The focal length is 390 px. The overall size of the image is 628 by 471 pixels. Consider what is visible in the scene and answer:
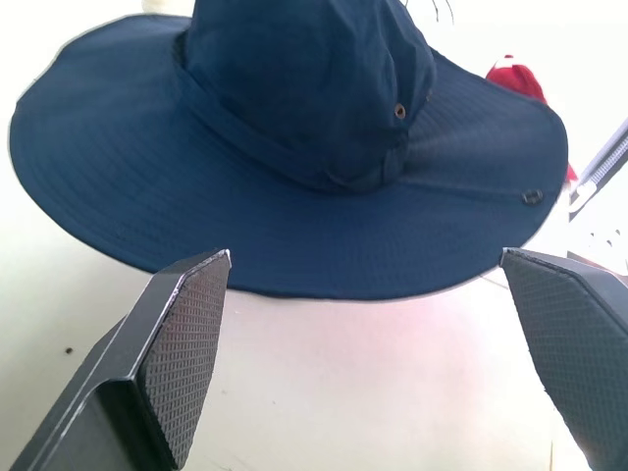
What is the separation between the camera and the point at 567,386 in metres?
0.08

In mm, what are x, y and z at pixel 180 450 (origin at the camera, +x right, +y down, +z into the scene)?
(-23, 39, 68)

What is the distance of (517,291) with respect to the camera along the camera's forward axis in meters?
0.10

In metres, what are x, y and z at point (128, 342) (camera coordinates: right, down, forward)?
(-0.029, 0.017, 0.061)

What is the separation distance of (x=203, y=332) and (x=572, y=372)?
75 mm

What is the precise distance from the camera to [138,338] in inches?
2.44

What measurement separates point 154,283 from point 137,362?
2.0 cm

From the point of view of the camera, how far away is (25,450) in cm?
5.1

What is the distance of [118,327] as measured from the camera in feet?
0.21

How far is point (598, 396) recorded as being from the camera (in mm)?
68

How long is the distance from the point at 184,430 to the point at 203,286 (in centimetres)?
2.8

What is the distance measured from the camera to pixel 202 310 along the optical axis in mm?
82

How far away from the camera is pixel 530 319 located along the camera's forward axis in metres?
0.09

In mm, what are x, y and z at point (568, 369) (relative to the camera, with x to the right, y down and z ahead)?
(51, 27, 76)

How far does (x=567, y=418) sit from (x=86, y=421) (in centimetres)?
8.6

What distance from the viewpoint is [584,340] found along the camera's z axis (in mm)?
71

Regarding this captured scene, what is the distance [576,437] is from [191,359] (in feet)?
0.25
